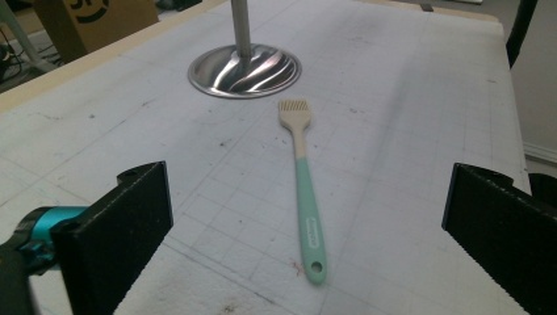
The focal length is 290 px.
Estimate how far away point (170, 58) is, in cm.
40.2
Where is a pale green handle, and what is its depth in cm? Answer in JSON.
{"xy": [314, 257], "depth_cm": 18.6}
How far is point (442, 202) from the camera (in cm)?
22.5
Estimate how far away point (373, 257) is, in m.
0.19
